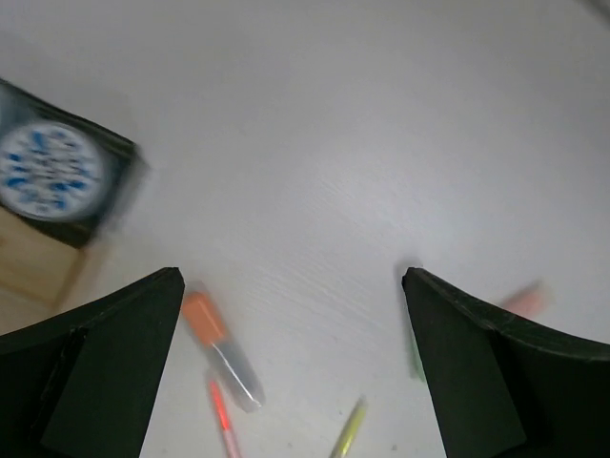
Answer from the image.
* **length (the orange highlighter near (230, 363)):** 125 mm.
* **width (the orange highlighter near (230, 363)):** 29 mm.
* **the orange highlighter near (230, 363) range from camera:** 338 mm.
